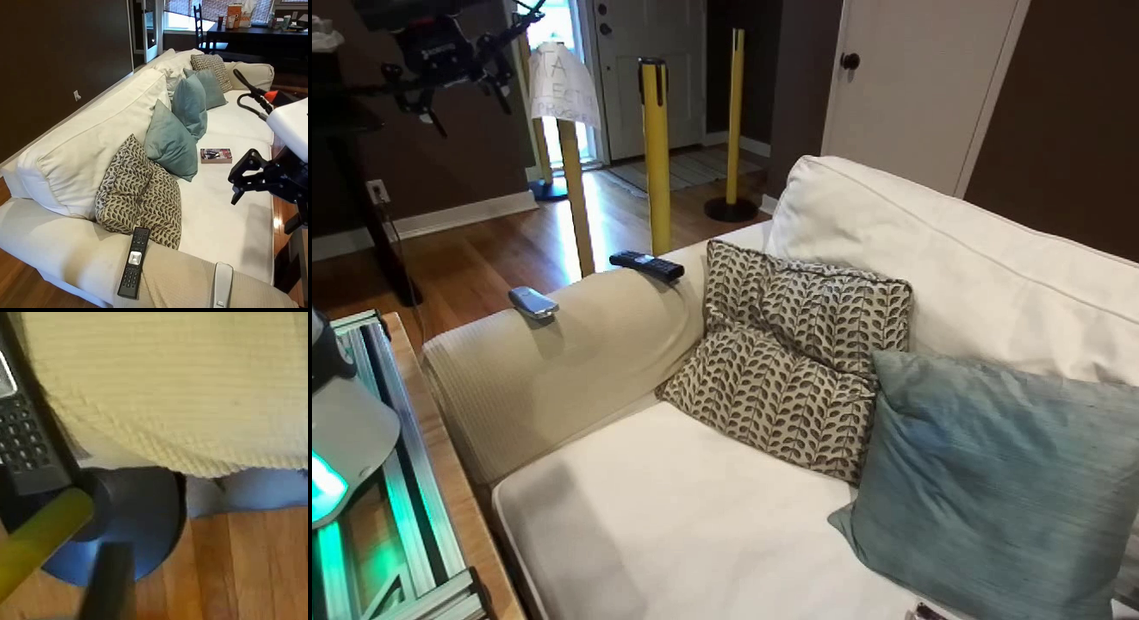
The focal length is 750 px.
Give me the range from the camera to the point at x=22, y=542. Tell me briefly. Looks like 104.3 centimetres.
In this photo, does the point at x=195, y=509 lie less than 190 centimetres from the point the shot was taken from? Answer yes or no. yes
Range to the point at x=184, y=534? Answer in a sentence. It's about 125.8 centimetres away.
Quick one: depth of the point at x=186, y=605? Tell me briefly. 129.9 centimetres.
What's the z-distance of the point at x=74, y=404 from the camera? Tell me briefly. Somewhere near 53.0 centimetres.
